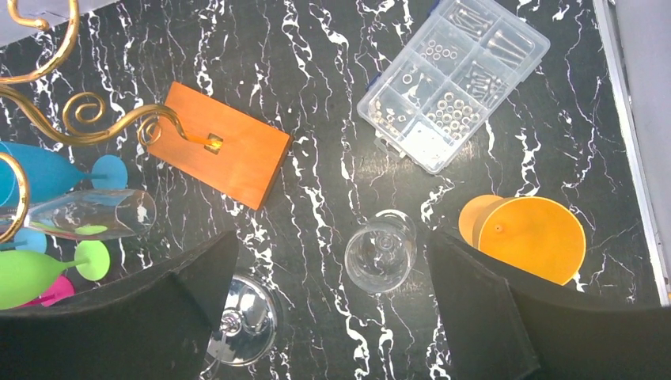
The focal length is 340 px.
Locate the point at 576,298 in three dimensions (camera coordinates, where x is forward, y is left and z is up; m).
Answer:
(0.073, -0.052, -0.023)

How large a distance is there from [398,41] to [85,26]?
537mm

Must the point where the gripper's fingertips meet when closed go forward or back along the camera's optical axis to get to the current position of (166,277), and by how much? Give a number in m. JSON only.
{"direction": "back", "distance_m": 0.059}

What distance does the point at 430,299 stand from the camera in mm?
468

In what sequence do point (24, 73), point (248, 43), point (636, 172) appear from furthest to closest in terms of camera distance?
point (24, 73)
point (248, 43)
point (636, 172)

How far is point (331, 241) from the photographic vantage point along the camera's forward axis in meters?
0.50

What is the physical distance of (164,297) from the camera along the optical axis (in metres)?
0.09

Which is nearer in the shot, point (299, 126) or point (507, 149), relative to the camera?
point (507, 149)

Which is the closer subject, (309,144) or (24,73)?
(309,144)

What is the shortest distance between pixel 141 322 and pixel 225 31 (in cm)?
54.6

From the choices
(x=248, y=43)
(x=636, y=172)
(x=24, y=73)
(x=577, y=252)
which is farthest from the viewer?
(x=24, y=73)

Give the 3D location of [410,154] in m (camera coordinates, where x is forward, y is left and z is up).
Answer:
(0.436, -0.094, 0.049)

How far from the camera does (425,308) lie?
1.543ft

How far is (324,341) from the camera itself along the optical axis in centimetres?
50.5

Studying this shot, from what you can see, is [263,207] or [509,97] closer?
[509,97]

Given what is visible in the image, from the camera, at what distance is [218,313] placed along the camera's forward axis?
0.409 feet

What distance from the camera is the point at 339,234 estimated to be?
1.623 ft

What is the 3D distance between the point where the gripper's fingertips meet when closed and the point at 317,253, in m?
0.36

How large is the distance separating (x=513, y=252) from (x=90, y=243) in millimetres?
657

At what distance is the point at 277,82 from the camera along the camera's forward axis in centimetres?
50.9

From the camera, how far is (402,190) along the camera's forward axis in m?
0.47

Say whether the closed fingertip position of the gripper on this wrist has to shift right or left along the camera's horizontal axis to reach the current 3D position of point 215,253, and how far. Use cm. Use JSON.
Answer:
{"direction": "left", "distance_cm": 4.1}

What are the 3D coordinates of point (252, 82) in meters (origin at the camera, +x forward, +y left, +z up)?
(0.519, 0.128, 0.168)

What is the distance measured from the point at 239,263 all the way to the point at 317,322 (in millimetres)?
150

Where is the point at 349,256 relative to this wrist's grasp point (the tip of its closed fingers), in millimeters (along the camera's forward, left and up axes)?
(161, -14, -37)

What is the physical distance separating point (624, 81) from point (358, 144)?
332 mm
